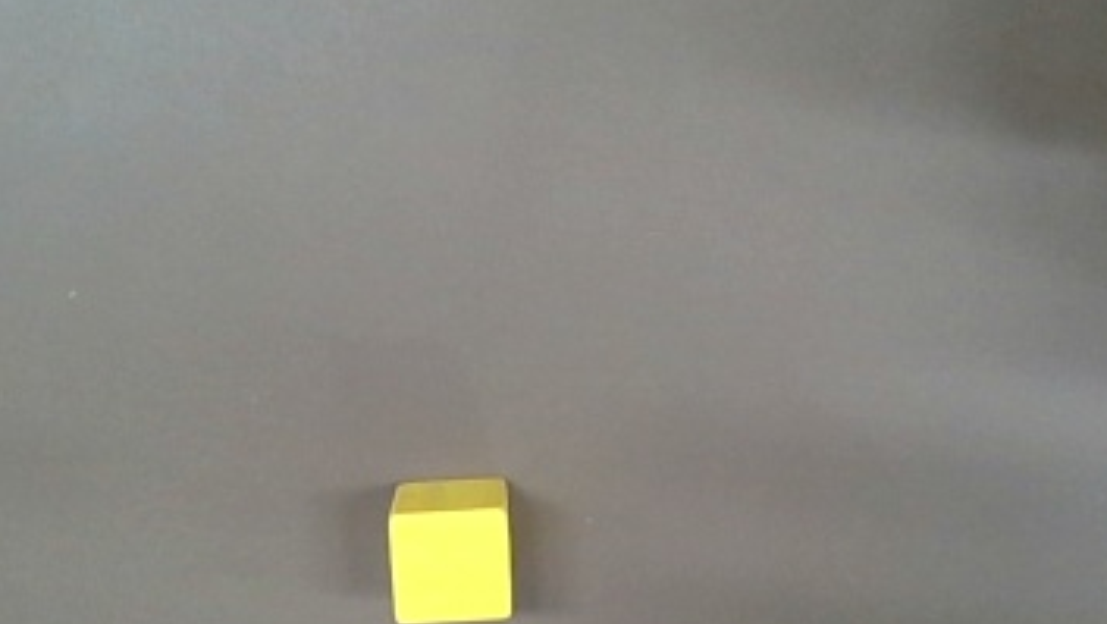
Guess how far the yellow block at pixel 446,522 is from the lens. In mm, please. I'd estimate 504 mm.
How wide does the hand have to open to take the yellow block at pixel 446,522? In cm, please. Somewhere near 4.9 cm.
